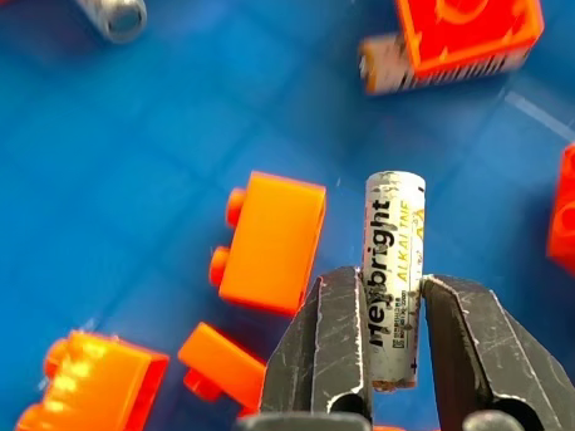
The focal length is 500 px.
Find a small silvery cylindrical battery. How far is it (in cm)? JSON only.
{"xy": [394, 267], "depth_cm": 11.0}
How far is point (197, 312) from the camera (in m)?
0.152
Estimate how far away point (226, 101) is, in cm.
16.2
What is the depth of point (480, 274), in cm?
15.5
